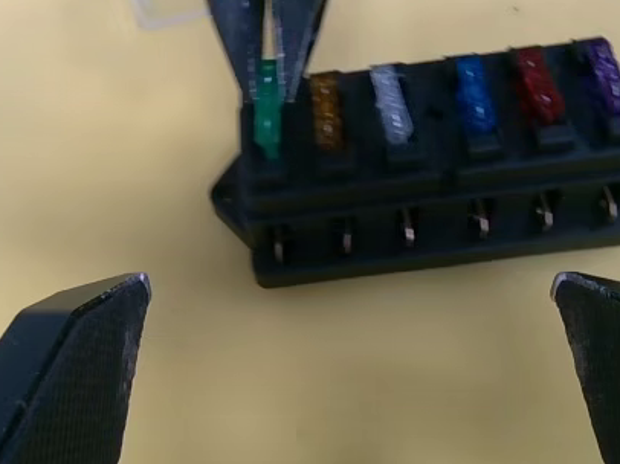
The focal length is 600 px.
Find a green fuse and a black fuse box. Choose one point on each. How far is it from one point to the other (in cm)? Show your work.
Green fuse: at (268, 93), depth: about 13.3 cm
Black fuse box: at (457, 194), depth: about 13.9 cm
Gap across the image: about 4.9 cm
Depth gap = 13.9 - 13.3 = 0.6 cm
Total distance = sqrt(gap across the image^2 + depth gap^2) = sqrt(4.9^2 + 0.6^2) = 4.9 cm
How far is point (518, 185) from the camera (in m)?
0.138
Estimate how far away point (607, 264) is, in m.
0.153
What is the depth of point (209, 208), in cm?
17.5
